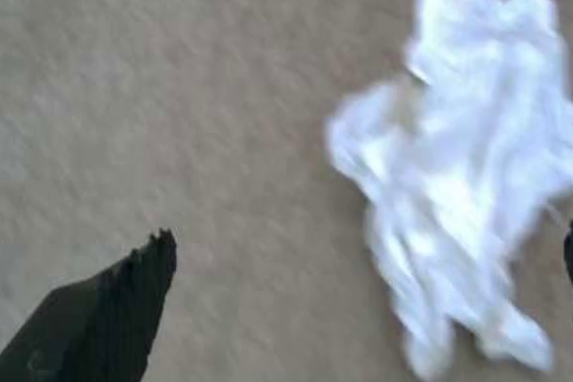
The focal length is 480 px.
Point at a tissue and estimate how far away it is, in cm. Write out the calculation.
Location: (463, 182)
Endpoints: (327, 153), (554, 201)
Apparent span = √((554 − 327)² + (201 − 153)²) = 232 px
True span ≈ 10.0 cm
Distance = focal length × true span ÷ apparent span = 480 × 10.0 ÷ 232 = 20.7 cm
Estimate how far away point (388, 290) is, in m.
0.210
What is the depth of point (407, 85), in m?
0.206
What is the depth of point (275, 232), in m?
0.214
